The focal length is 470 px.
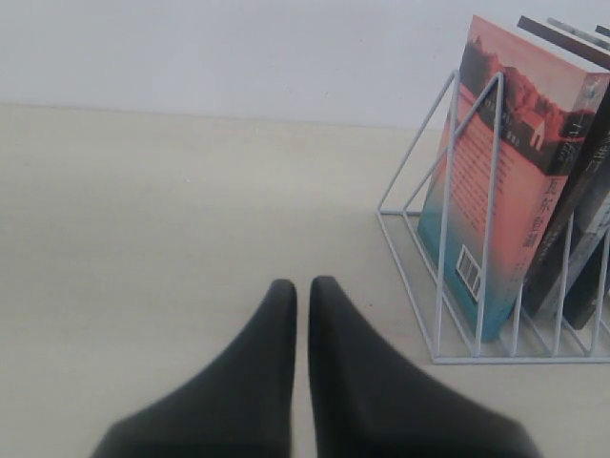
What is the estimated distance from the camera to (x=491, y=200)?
0.353 metres

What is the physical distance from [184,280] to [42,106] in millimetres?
395

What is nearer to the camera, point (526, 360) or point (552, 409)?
point (552, 409)

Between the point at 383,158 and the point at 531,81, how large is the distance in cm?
30.6

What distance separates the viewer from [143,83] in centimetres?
62.3

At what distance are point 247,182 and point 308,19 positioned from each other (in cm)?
23.9

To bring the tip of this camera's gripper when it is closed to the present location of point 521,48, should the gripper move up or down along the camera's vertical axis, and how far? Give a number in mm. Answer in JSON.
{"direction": "up", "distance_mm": 139}

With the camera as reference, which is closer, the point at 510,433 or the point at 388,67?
the point at 510,433

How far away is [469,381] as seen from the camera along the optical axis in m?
0.329

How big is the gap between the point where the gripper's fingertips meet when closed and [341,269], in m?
0.296

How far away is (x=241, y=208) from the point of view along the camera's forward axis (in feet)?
1.560

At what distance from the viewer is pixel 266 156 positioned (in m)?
0.578

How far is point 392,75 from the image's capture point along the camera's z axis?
0.659 meters

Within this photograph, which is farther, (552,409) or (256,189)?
(256,189)

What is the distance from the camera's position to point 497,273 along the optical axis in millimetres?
356

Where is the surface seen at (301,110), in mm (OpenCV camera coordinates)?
(-2, -139, 671)

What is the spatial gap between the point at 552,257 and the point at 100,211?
393 millimetres

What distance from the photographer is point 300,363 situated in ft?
1.073

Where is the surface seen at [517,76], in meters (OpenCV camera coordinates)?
(0.147, -0.090, 0.325)

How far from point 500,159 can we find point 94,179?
387 mm

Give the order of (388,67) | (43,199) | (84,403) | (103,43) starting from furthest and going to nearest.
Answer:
(388,67) → (103,43) → (43,199) → (84,403)

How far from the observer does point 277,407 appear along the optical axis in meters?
0.062

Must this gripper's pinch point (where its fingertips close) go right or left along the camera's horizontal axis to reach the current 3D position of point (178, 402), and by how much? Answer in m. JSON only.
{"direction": "left", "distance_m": 0.018}

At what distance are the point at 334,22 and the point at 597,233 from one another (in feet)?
1.332

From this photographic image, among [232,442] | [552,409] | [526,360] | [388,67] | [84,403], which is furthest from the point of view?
[388,67]

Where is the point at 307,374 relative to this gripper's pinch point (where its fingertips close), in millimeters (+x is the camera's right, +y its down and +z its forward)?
(1, 82, 202)

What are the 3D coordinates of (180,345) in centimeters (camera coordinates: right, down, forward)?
(-8.5, 9.5, 32.6)
